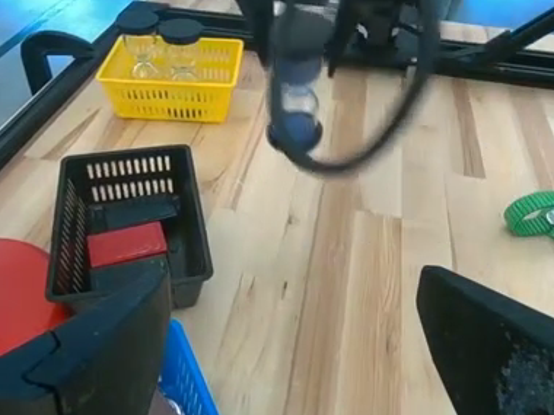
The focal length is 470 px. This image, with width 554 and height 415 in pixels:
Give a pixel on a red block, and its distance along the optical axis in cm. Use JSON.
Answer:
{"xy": [126, 245], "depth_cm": 38.5}

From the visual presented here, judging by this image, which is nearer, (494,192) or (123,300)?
(123,300)

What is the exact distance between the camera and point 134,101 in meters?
0.525

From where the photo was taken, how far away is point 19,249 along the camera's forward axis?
0.368m

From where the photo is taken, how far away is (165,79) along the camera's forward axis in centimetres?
52.7

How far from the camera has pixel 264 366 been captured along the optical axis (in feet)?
1.105

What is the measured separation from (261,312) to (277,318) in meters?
0.013

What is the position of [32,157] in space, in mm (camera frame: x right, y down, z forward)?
(-259, -52, 488)

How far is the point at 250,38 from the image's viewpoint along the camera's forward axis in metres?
0.677

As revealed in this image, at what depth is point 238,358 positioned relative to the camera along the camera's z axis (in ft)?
1.116

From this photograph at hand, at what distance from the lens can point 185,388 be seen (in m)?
0.283

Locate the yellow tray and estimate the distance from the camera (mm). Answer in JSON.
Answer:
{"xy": [169, 77], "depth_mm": 528}

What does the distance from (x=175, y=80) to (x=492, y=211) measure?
0.355m

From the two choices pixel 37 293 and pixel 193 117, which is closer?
pixel 37 293

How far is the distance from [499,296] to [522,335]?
0.017 meters

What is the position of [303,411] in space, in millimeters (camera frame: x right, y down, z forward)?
(18, 136, 316)

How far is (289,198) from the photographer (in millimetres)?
463

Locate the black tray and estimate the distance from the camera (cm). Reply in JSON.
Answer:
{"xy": [73, 248], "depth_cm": 36.3}

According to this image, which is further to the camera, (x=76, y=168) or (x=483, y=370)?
(x=76, y=168)

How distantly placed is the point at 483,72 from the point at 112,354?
2.225 ft
